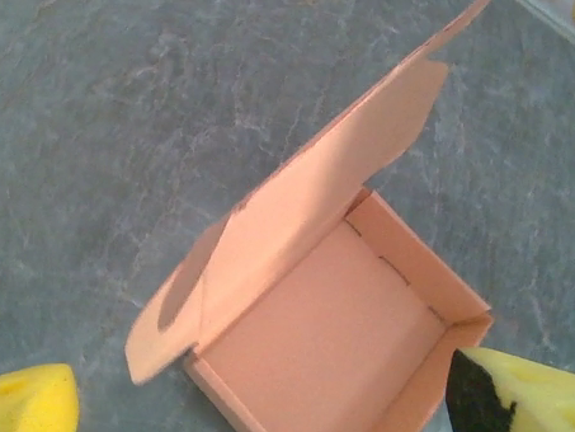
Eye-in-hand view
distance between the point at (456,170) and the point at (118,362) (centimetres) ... 29
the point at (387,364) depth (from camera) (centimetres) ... 32
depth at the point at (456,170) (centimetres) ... 40
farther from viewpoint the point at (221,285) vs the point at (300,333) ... point at (300,333)
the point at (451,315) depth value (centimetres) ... 33
